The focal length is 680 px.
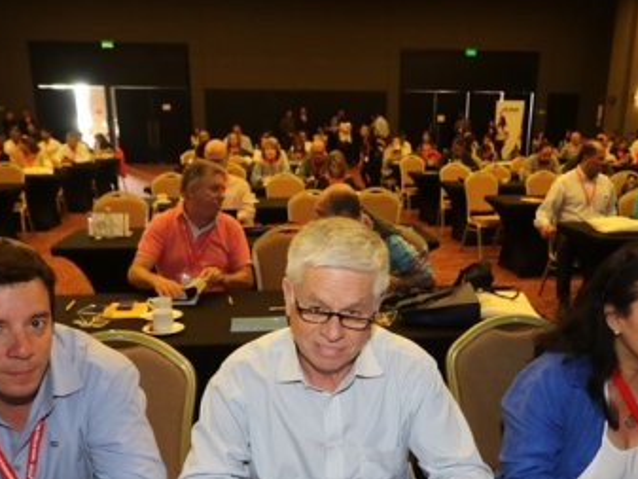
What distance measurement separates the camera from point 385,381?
149cm

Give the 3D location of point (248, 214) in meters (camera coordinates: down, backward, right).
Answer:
(-0.19, -6.22, -0.62)

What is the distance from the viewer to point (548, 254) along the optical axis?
23.4 ft

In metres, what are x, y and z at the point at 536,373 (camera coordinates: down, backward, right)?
(0.34, -1.65, 0.54)

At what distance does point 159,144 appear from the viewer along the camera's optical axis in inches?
707

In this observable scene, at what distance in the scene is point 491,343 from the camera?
205 centimetres

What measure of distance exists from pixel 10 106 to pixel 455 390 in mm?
17242

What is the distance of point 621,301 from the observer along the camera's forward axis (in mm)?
1649

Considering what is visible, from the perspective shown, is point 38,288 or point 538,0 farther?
point 538,0

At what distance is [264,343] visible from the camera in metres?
1.54

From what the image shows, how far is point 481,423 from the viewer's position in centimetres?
205

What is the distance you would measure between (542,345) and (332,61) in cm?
1640

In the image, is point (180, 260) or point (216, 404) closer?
point (216, 404)

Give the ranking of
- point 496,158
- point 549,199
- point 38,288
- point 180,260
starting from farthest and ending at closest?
point 496,158 → point 549,199 → point 180,260 → point 38,288

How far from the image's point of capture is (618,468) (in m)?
1.59

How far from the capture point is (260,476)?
1.52 m

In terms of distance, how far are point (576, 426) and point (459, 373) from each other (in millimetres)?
467

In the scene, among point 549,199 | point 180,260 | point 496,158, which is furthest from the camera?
point 496,158

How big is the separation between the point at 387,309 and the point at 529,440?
5.24 ft

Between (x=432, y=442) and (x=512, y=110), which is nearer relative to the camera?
(x=432, y=442)

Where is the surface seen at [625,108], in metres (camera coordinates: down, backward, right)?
(-3.12, -16.92, 7.52)

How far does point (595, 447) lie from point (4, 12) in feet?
58.4

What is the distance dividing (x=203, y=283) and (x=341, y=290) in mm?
2079
